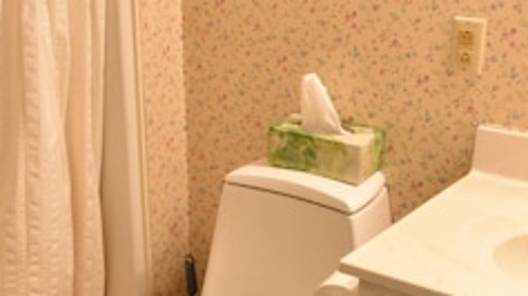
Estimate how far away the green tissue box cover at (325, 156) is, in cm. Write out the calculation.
Opposite edges: (266, 148), (383, 158)
Real span ≈ 26.3 cm
Span in pixels = √((383 − 266)² + (158 − 148)²) = 117 px
Focal length ≈ 880 px
Distance from the camera = focal length × real span ÷ span in pixels = 880 × 26.3 ÷ 117 = 197.8 cm
